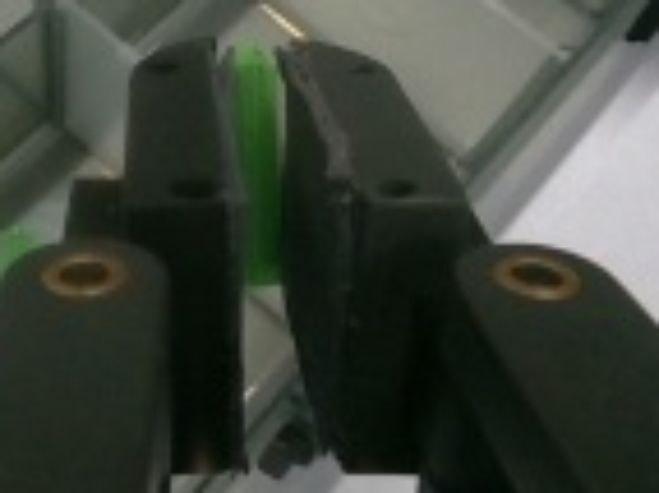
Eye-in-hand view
**What's the range from the camera to the surface at (186, 122)?
A. 2 cm
B. 6 cm
C. 10 cm
D. 4 cm**
C. 10 cm

**How long would a straight line from the surface at (426, 43) to the surface at (370, 85) be?
A. 16 cm
B. 8 cm**
B. 8 cm

**Next, the distance between the surface at (412, 25) and the surface at (412, 195).
A. 5 cm
B. 2 cm
C. 9 cm**
C. 9 cm

**closer to camera: the surface at (370, 85) or the surface at (89, 320)?
A. the surface at (89, 320)
B. the surface at (370, 85)**
A. the surface at (89, 320)

**Find out if the surface at (89, 43) is farther than 30 cm from the camera
A. Yes
B. No**
B. No

